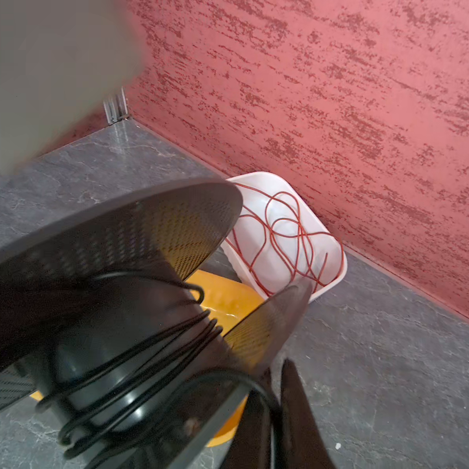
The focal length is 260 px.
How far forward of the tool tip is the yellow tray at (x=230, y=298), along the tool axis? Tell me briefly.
0.224 m ahead.

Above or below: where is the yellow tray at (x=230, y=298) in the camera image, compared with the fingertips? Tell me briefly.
In the camera image, the yellow tray at (x=230, y=298) is above the fingertips.

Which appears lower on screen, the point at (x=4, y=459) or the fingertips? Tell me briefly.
In the picture, the point at (x=4, y=459) appears lower than the fingertips.

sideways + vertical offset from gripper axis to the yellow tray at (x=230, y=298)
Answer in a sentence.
Go 0.053 m to the left and 0.158 m down.

